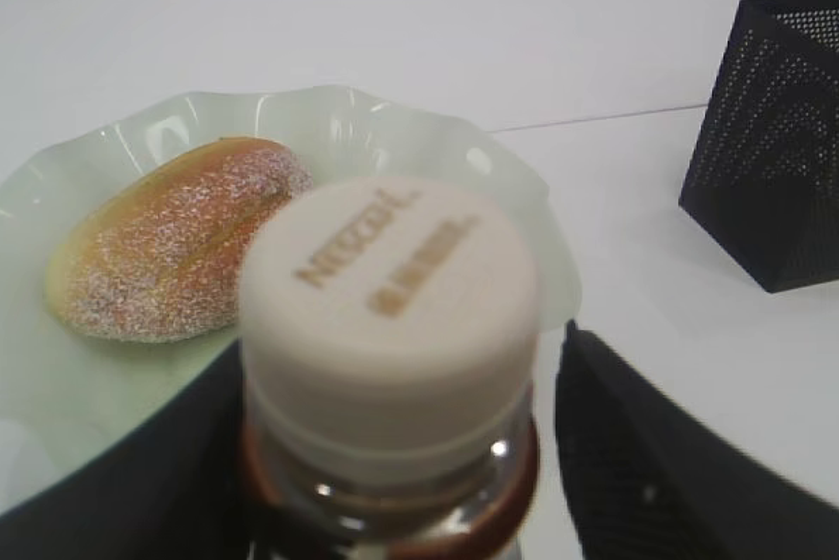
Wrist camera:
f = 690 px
[request] what move, relative to the hand itself, reaches the plate at (75, 391)
(in cm)
[reply] 11.3 cm to the left, 7.1 cm down and 9.3 cm forward to reach the plate at (75, 391).
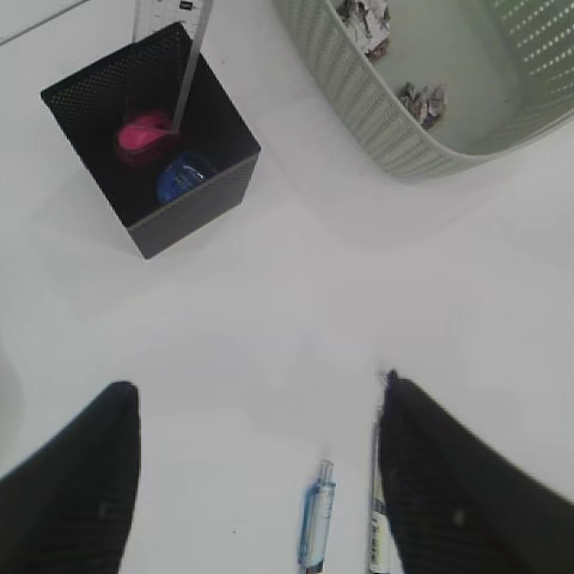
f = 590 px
[request] what move, relative to the hand itself, reaches the blue pen at (318, 501)
(in cm)
[reply] 3.8 cm to the right, 18.3 cm down and 17.7 cm forward to reach the blue pen at (318, 501).
